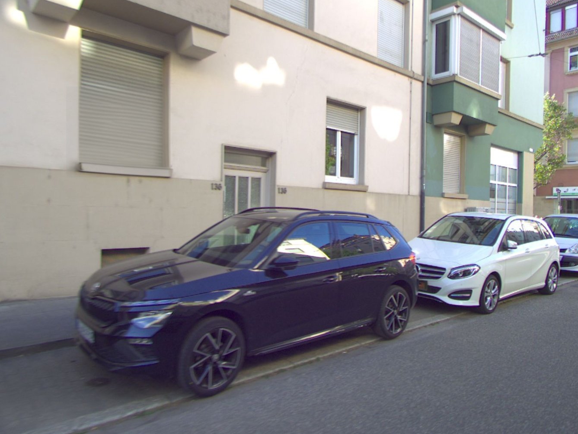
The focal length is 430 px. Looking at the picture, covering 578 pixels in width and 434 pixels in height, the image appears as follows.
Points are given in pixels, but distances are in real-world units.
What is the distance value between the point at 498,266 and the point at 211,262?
5.06 meters

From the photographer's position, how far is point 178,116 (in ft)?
25.0

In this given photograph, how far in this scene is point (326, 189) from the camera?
33.0 ft

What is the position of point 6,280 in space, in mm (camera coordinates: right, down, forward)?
(-3900, 835, 5891)

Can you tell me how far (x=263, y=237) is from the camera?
4.45 m

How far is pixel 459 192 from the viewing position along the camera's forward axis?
553 inches

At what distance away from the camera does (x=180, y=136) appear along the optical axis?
25.1 feet

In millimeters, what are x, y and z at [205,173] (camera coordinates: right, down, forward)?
(-1563, -778, 7985)

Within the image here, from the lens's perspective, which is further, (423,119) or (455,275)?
(423,119)

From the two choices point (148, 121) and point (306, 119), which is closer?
point (148, 121)

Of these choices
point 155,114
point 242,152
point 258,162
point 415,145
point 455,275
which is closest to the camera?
point 455,275

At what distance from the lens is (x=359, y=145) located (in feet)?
36.5

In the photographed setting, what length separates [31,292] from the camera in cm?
610

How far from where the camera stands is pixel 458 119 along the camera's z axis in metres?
13.0

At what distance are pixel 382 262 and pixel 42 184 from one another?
490 centimetres

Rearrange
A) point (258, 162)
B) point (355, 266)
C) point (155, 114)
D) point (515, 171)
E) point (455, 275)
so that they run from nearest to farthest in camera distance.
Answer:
point (355, 266) → point (455, 275) → point (155, 114) → point (258, 162) → point (515, 171)

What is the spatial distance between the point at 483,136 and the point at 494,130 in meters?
1.00

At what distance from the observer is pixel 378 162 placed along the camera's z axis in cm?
1140

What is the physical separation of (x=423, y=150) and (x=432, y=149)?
0.55 m

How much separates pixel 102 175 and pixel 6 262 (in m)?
1.77

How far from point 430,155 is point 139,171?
29.8 feet

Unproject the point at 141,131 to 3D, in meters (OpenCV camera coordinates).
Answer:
(-2.89, -1.60, 8.33)

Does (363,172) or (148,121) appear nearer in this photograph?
(148,121)
